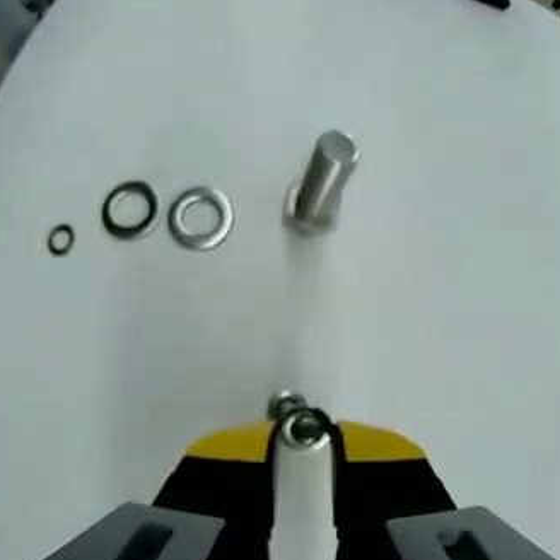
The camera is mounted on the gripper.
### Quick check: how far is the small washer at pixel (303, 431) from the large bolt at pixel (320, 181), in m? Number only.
0.100

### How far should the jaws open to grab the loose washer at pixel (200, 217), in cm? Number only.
3.6

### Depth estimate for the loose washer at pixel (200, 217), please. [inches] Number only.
7.5

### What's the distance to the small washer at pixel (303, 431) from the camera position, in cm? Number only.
11.7

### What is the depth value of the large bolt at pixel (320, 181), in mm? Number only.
152

